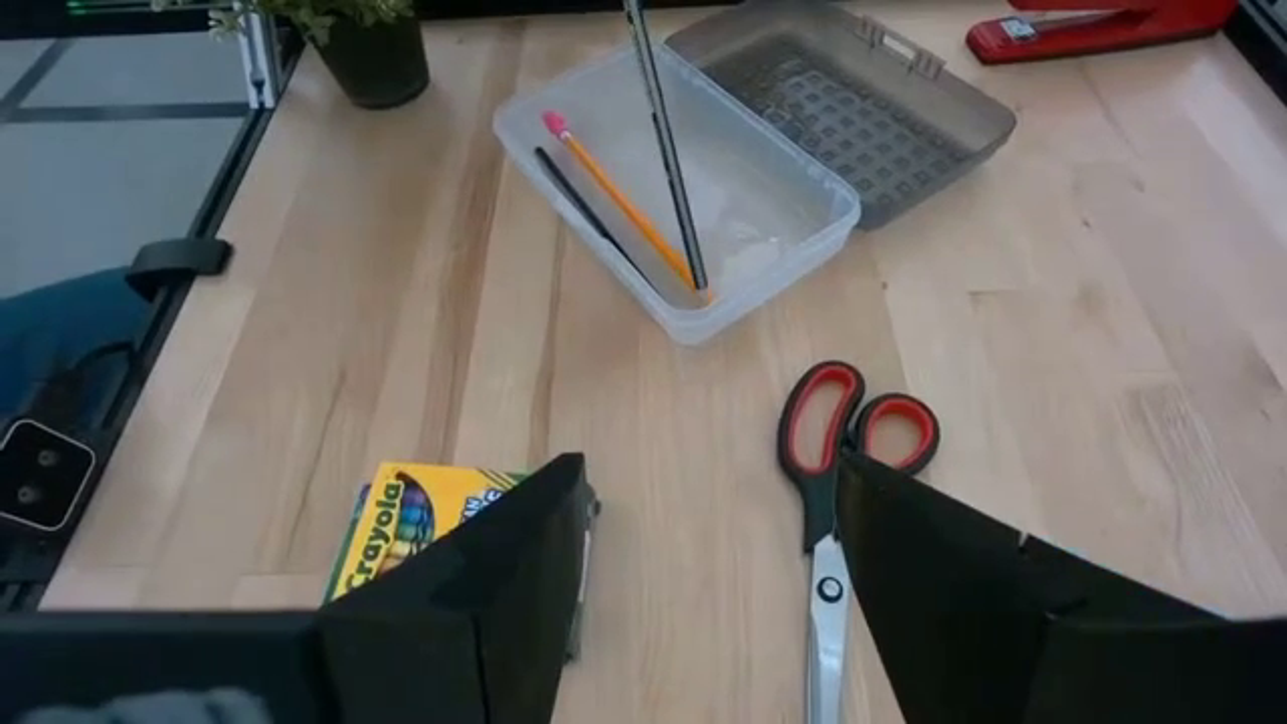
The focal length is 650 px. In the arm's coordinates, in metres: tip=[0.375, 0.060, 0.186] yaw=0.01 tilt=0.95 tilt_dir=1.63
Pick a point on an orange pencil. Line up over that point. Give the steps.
Orange pencil: pixel (552, 117)
Spot straight below the gripper: (705, 670)
Offset right in the image ≈ -0.087 m
Offset up in the image ≈ 0.339 m
Image right, in the arm's axes = (cos(yaw), sin(yaw)) = (cos(0.01), sin(0.01)) = (1.000, 0.010)
Image up, in the arm's axes = (-sin(yaw), cos(yaw)) = (-0.010, 1.000)
Move = offset right × image right + offset up × image up = -0.087 × (1.000, 0.010) + 0.339 × (-0.010, 1.000) = (-0.090, 0.338) m
Goal = tip + move = (0.375, 0.060) + (-0.090, 0.338) = (0.285, 0.398) m
Distance to move = √((-0.090)² + 0.338²) = 0.350 m
Lined up to begin with (within 0.02 m)? 0.350 ≥ 0.02, so no
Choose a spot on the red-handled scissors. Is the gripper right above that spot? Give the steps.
Red-handled scissors: pixel (855, 419)
Spot straight below the gripper: (705, 670)
Offset right in the image ≈ 0.081 m
Offset up in the image ≈ 0.115 m
Image right, in the arm's axes = (cos(yaw), sin(yaw)) = (cos(0.01), sin(0.01)) = (1.000, 0.010)
Image up, in the arm's axes = (-sin(yaw), cos(yaw)) = (-0.010, 1.000)
Move = offset right × image right + offset up × image up = 0.081 × (1.000, 0.010) + 0.115 × (-0.010, 1.000) = (0.080, 0.116) m
Goal = tip + move = (0.375, 0.060) + (0.080, 0.116) = (0.455, 0.176) m
Distance to move = √(0.080² + 0.116²) = 0.141 m
Lined up (within 0.02 m)? 0.141 ≥ 0.02, so no
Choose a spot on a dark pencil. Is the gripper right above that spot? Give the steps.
Dark pencil: pixel (543, 157)
Spot straight below the gripper: (705, 670)
Offset right in the image ≈ -0.092 m
Offset up in the image ≈ 0.312 m
Image right, in the arm's axes = (cos(yaw), sin(yaw)) = (cos(0.01), sin(0.01)) = (1.000, 0.010)
Image up, in the arm's axes = (-sin(yaw), cos(yaw)) = (-0.010, 1.000)
Move = offset right × image right + offset up × image up = -0.092 × (1.000, 0.010) + 0.312 × (-0.010, 1.000) = (-0.095, 0.311) m
Goal = tip + move = (0.375, 0.060) + (-0.095, 0.311) = (0.280, 0.371) m
Distance to move = √((-0.095)² + 0.311²) = 0.325 m
Lined up (within 0.02 m)? 0.325 ≥ 0.02, so no
